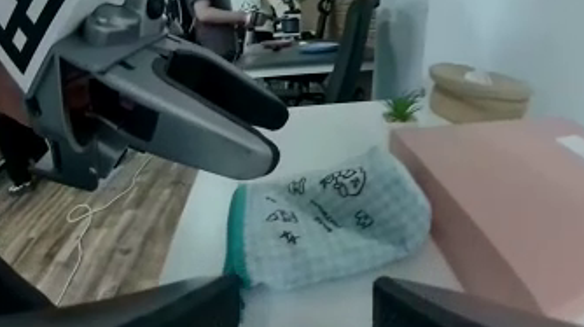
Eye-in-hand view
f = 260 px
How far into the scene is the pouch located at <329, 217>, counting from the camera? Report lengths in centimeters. 24 cm, roughly.
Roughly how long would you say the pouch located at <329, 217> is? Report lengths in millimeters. around 166 mm
